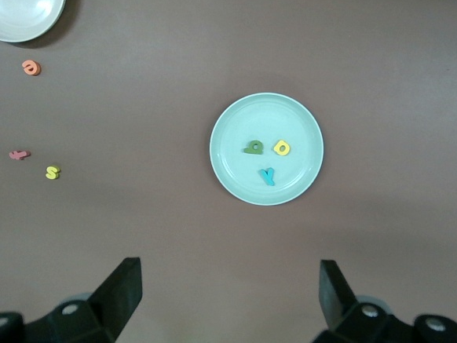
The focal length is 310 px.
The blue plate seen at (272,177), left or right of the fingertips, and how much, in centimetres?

Right 5.0 cm.

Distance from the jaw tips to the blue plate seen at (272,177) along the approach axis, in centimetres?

Roughly 39.2 cm.

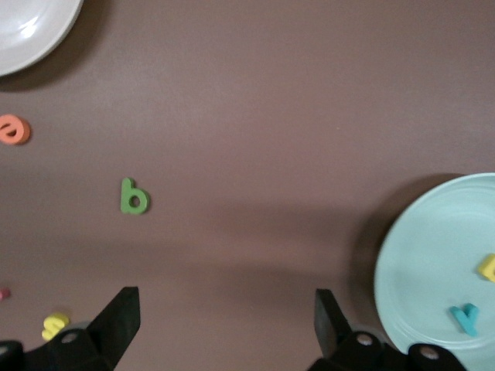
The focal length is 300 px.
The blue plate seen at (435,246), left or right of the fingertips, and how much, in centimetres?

Right 19.2 cm.

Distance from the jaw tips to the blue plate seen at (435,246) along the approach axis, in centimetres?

Roughly 12.1 cm.

